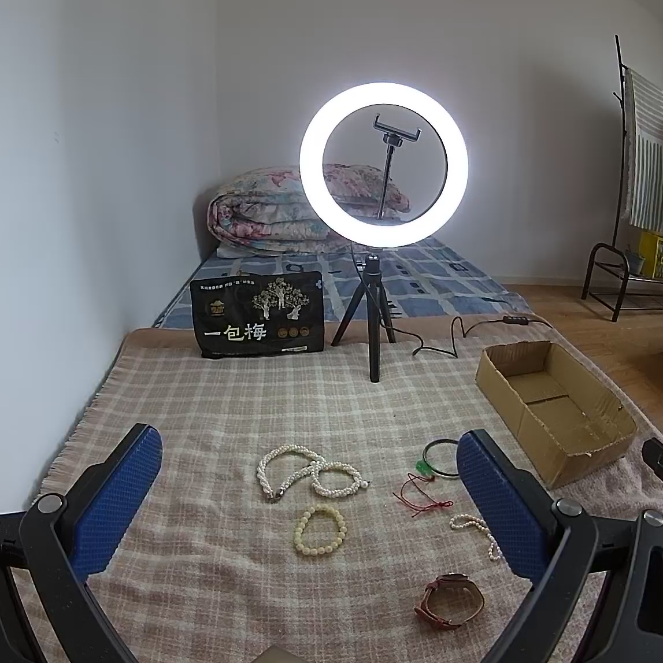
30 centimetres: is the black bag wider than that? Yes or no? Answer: No
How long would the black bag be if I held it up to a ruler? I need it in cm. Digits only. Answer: 23.7
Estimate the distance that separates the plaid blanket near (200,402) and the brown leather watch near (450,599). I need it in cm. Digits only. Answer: 43.5
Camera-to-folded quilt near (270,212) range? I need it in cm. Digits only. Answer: 122.8
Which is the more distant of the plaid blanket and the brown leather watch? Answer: plaid blanket
